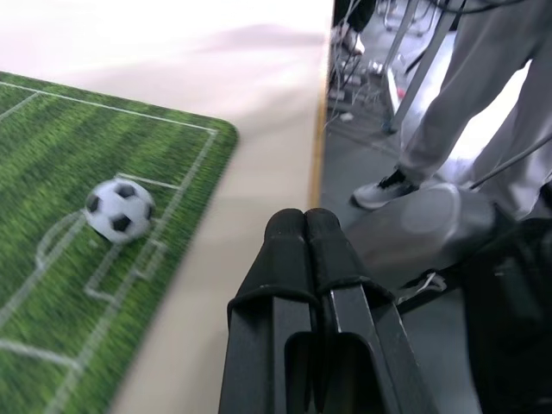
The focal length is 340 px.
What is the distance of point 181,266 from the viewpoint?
0.128 m

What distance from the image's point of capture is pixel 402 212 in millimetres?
373

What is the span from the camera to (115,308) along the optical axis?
11.3cm

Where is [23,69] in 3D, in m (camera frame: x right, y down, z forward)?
(-0.170, -0.094, 0.226)

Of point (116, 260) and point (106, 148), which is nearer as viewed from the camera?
point (116, 260)

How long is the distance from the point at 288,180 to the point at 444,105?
0.888 metres

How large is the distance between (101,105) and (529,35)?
901 millimetres

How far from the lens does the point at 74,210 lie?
0.142 meters

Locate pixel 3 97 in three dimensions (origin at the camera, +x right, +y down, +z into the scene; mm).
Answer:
(-161, -66, 198)

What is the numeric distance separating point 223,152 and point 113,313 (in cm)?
9.8

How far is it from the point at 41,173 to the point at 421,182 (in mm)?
1146

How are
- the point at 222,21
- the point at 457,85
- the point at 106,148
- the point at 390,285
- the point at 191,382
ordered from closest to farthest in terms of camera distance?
the point at 191,382
the point at 106,148
the point at 222,21
the point at 390,285
the point at 457,85

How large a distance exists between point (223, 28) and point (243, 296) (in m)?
0.310

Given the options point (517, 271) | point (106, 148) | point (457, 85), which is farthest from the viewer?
point (457, 85)

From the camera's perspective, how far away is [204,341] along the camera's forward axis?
11.0 cm

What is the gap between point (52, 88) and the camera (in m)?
0.210

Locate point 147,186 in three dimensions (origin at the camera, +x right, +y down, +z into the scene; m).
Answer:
(-0.059, -0.010, 0.156)

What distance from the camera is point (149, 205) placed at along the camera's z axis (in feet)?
0.436

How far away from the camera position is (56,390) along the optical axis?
0.311ft

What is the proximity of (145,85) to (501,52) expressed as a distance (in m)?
0.858

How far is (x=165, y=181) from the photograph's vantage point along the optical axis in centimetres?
16.0

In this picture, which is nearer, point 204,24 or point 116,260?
point 116,260

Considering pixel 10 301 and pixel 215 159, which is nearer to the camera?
pixel 10 301
